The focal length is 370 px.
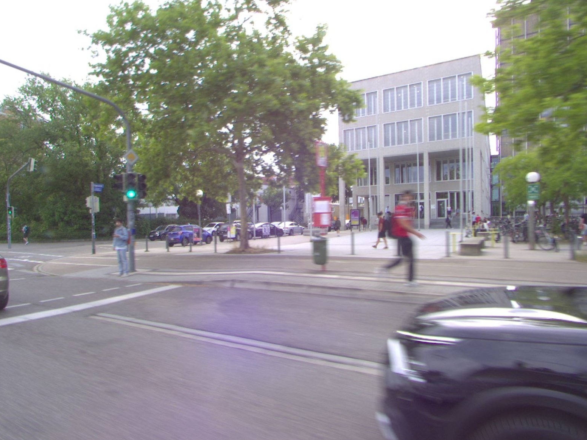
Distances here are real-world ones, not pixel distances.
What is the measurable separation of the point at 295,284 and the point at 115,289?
4585mm

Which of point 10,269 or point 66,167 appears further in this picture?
point 66,167

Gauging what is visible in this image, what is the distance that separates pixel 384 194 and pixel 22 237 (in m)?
40.2

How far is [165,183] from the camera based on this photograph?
17332mm

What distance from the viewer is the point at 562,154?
38.4 ft

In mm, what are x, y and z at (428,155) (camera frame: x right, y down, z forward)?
(16215, -7526, 45902)

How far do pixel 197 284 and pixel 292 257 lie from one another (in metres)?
4.64

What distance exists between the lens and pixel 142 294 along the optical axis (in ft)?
27.2

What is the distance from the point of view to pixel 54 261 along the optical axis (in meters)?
16.4

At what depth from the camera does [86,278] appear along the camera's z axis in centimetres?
1135

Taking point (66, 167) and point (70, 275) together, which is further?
point (66, 167)

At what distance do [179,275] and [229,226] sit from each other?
1843cm

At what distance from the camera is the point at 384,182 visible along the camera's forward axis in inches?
1920

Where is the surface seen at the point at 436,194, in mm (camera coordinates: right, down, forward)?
(19055, -3228, 50825)

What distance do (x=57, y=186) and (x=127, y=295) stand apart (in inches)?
1438

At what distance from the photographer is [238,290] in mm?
8379

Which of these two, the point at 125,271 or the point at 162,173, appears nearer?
the point at 125,271

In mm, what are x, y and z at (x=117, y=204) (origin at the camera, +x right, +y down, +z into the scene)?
(-18059, -1551, 37130)

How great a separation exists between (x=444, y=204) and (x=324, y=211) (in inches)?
1770

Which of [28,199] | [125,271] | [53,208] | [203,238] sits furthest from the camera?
[28,199]

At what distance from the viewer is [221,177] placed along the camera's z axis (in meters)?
20.6

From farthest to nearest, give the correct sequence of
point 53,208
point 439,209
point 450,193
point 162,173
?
point 439,209 > point 450,193 > point 53,208 > point 162,173

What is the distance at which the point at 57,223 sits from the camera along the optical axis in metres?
36.7
